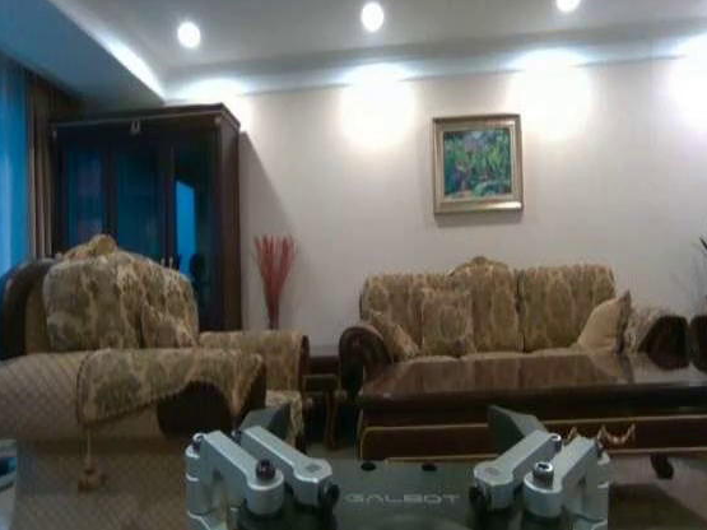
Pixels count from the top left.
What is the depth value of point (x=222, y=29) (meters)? approx. 3.49 m
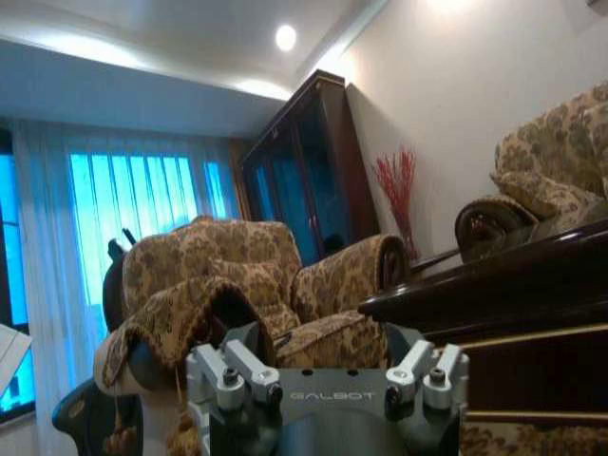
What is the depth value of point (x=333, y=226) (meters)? approx. 3.02 m
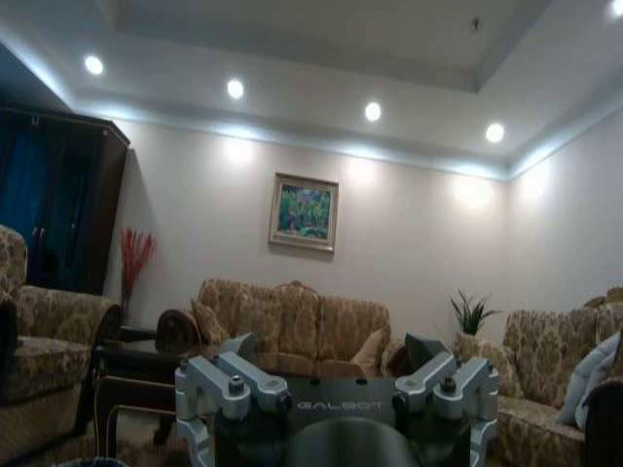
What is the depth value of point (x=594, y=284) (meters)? approx. 2.63 m
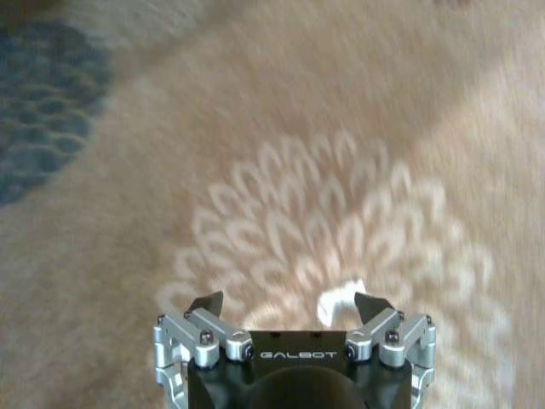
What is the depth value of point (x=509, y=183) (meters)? approx. 0.42 m
